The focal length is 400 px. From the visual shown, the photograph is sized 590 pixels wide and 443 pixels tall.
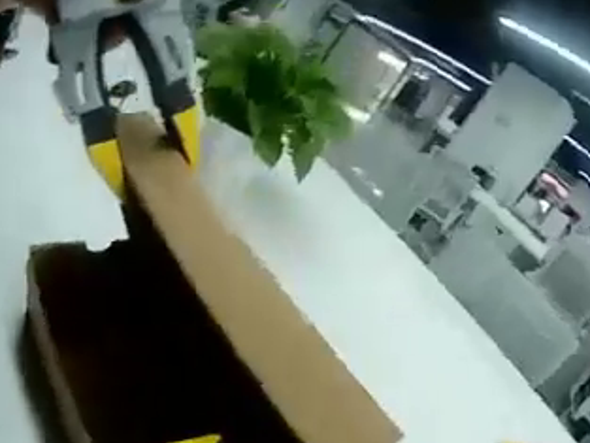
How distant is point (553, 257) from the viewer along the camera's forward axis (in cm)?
224.3

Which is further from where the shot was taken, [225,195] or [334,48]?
[334,48]

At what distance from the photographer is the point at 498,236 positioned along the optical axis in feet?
9.691

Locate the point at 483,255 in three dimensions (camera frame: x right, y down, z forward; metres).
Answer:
(0.521, 0.086, 1.015)

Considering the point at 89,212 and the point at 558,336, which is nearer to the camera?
the point at 89,212

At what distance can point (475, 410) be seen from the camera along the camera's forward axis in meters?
0.608

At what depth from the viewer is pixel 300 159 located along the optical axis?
753mm

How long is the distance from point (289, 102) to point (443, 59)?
498.0cm

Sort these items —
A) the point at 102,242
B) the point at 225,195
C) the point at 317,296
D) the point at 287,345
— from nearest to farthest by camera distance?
the point at 287,345 < the point at 102,242 < the point at 317,296 < the point at 225,195

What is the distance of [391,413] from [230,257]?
1.386ft

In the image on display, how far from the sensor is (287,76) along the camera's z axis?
679mm

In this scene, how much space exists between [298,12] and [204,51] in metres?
5.624

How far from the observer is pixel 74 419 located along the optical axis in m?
0.242

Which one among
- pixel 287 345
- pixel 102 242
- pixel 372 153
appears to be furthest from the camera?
pixel 372 153

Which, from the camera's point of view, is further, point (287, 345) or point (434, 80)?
point (434, 80)

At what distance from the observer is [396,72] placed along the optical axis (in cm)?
511.4

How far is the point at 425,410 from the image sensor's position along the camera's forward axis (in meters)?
0.547

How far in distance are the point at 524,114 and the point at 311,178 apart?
449.0 centimetres

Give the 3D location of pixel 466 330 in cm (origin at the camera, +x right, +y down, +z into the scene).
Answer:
(40.2, 25.3, 84.9)

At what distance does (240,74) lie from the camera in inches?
25.65

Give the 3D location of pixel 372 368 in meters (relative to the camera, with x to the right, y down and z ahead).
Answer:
(0.116, 0.224, 0.569)

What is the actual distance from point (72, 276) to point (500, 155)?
519.3cm

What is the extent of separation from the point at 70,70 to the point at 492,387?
0.859m
